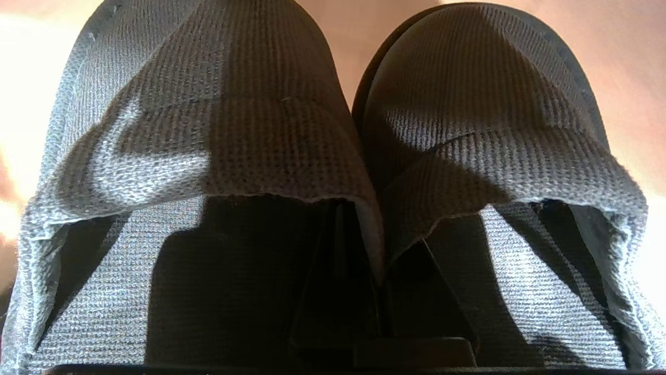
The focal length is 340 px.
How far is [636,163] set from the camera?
0.405m

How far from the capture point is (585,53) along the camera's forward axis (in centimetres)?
35.6

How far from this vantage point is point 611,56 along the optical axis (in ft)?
1.174

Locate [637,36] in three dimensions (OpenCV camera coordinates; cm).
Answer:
(31.5, -15.9, 34.9)

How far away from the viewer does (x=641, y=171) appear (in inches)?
16.10

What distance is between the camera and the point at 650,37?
1.147ft

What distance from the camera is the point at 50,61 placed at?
0.363 meters

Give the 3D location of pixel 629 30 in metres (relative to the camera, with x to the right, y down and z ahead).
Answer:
(0.305, -0.164, 0.347)

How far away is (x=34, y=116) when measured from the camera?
38.7 cm

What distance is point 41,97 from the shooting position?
37.8 cm

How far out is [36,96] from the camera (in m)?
0.378
